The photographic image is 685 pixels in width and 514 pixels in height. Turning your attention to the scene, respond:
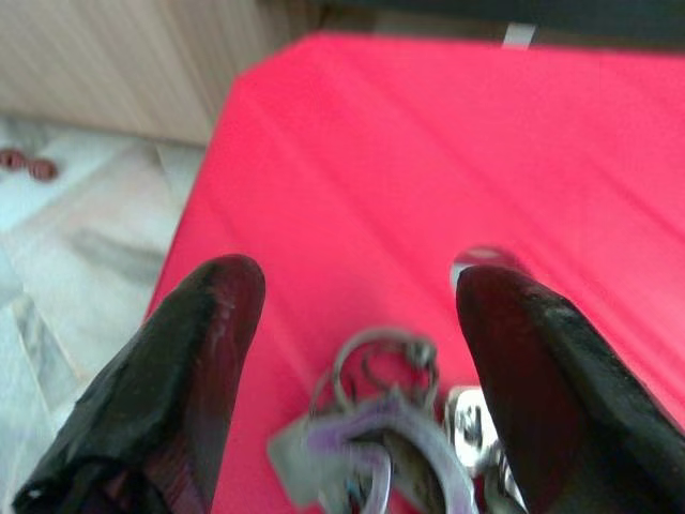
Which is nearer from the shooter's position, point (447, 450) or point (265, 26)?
point (447, 450)

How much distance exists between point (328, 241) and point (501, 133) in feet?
0.28

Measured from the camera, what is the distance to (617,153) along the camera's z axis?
166 millimetres

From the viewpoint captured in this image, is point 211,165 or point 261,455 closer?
point 261,455

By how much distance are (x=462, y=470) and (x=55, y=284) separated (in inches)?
30.52

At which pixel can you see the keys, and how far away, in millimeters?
(386, 451), 121 millimeters

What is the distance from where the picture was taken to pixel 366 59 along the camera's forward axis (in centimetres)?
20.4

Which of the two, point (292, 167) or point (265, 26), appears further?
point (265, 26)

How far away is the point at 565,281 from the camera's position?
0.15 metres

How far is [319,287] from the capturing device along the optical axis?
0.504ft

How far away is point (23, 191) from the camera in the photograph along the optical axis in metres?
0.80

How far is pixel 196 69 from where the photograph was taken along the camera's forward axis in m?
0.51

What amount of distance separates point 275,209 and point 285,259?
0.02 meters

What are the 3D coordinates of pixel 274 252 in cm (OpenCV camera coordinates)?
(-2.5, 0.0, 16.3)

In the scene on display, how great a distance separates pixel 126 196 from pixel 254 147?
682 millimetres

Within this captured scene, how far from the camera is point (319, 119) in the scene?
0.19 m

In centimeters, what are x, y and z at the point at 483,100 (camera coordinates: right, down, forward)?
(6.1, -6.6, 18.5)

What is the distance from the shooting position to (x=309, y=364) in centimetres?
14.1
